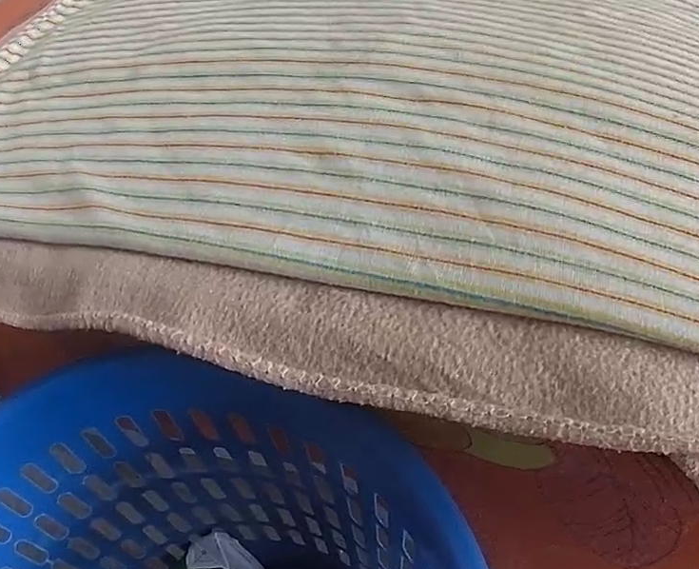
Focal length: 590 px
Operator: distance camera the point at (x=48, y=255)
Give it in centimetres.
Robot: roughly 17.6 cm
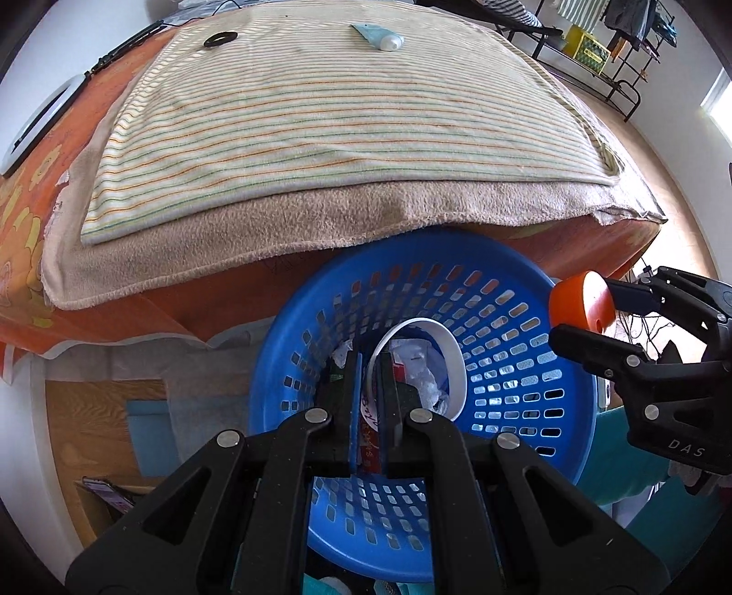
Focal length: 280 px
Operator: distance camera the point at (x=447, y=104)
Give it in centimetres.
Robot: roughly 17.2 cm
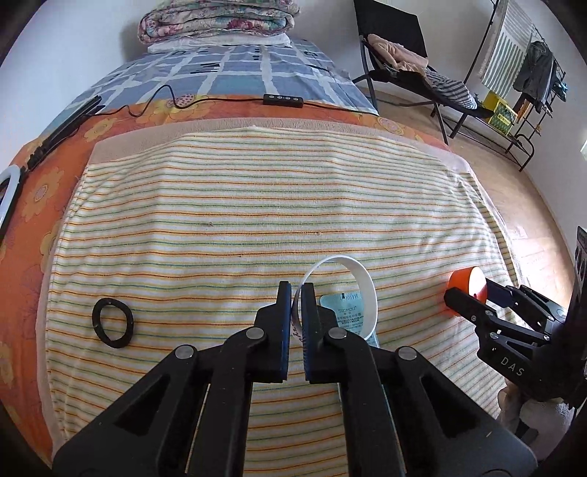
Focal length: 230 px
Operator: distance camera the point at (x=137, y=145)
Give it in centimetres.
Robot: roughly 21.2 cm
